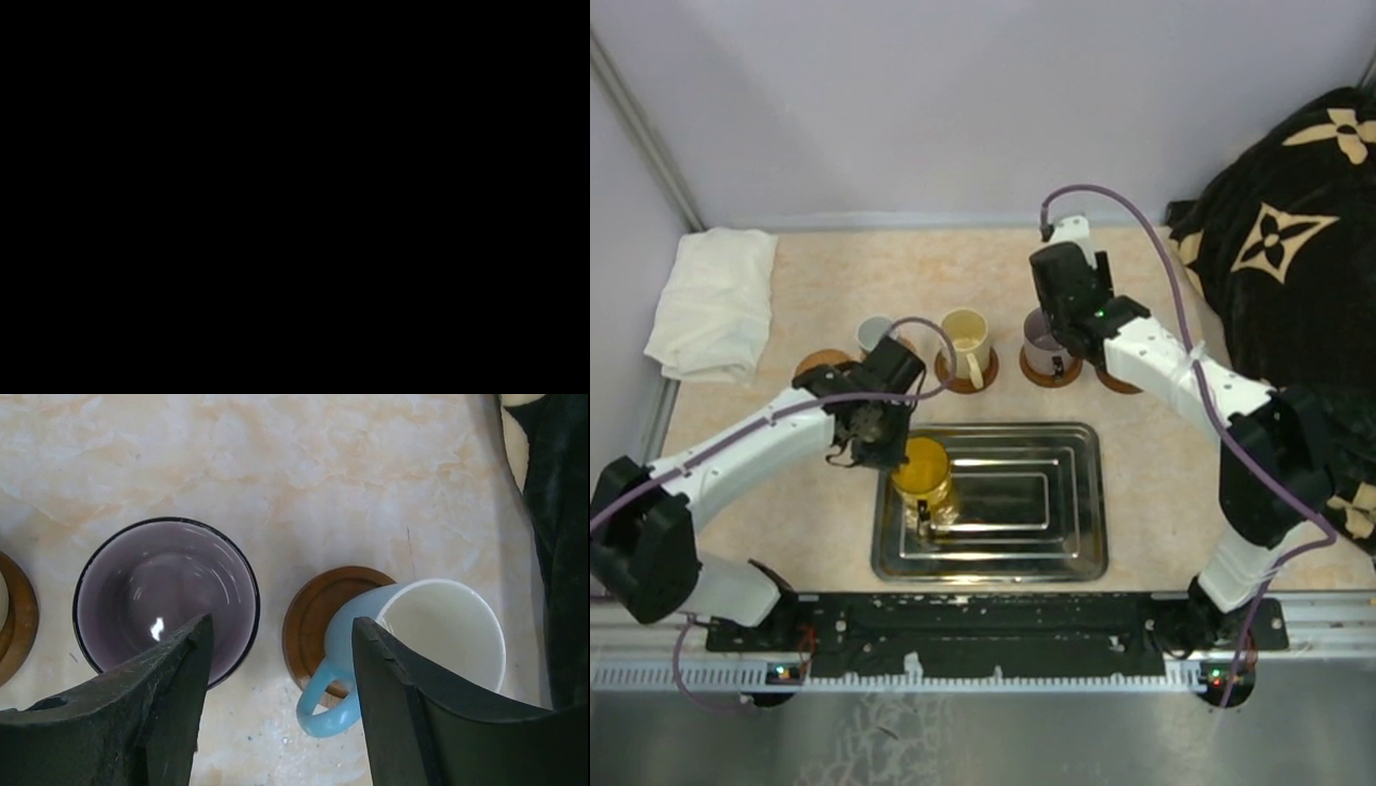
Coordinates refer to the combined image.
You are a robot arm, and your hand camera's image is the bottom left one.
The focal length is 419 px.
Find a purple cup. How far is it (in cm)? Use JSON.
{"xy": [166, 598], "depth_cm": 28.1}
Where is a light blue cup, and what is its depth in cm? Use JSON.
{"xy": [437, 631], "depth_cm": 26.9}
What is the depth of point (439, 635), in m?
0.268
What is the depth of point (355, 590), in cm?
31.7
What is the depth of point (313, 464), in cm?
33.2
